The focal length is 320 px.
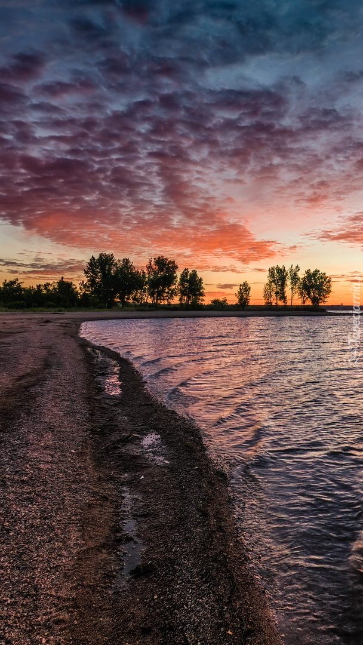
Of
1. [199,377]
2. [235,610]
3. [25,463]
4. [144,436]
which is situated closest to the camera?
[235,610]

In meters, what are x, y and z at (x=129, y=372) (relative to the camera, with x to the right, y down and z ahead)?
(-2.47, 2.38, 15.41)

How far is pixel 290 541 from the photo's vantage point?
14.3 ft

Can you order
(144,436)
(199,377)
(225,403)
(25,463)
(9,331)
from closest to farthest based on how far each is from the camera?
(25,463), (144,436), (225,403), (199,377), (9,331)

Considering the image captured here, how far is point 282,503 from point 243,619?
2485 mm

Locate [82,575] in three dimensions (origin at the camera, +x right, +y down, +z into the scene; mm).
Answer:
(-1057, 2705, 3451)

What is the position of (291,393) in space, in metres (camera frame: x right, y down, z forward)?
(4.19, 2.71, 12.27)

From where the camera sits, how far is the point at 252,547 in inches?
163

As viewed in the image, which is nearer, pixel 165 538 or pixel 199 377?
pixel 165 538

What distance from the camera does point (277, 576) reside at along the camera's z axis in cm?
372

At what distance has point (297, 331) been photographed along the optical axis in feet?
153

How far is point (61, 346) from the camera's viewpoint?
21.4 meters

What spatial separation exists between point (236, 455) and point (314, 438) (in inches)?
91.6

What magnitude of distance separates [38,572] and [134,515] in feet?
4.97

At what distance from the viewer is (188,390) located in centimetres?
1240

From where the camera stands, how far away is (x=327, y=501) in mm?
5359

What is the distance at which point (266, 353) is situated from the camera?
77.1 feet

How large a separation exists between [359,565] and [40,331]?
32112 mm

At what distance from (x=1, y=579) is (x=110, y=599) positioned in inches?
44.8

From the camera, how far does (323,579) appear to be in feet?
12.3

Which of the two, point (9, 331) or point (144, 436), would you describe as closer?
point (144, 436)

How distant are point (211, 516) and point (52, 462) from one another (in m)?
3.08

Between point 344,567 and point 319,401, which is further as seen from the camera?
point 319,401
